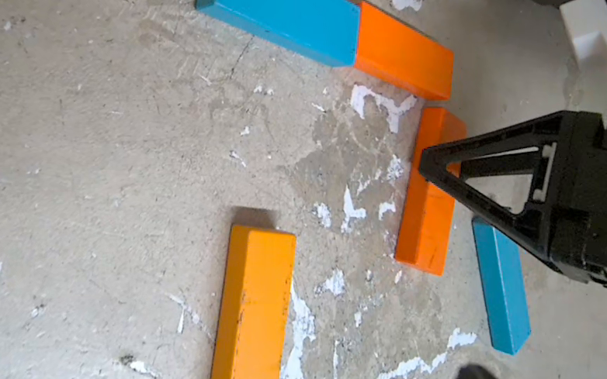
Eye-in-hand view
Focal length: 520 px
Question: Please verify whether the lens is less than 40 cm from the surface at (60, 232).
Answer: yes

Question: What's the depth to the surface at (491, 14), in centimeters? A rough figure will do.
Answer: 39 cm or so.

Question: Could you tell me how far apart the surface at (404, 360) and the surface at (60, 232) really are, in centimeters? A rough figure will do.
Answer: About 23 cm apart.

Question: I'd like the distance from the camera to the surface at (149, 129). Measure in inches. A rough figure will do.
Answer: Maybe 8 in.

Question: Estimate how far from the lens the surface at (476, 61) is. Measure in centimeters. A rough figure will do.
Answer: The camera is 38 cm from the surface at (476, 61).

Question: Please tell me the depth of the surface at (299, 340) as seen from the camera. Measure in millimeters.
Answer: 273 mm.

